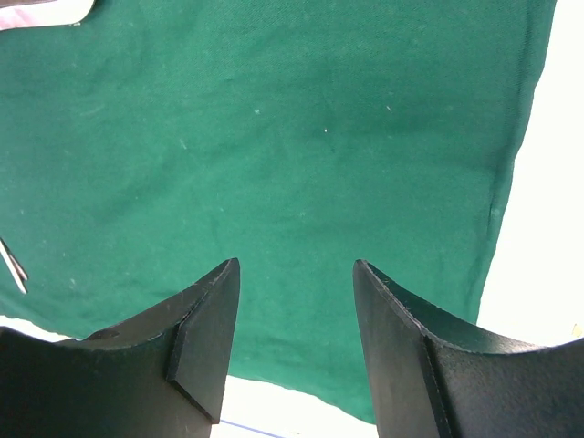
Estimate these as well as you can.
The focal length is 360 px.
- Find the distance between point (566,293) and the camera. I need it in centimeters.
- It's roughly 20.2 cm from the lens.
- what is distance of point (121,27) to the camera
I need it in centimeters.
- Roughly 19.3 cm from the viewpoint.
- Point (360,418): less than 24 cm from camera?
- No.
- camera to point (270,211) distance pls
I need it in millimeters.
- Around 237 mm.
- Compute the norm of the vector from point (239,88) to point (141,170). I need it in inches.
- Best guess: 4.2 in.
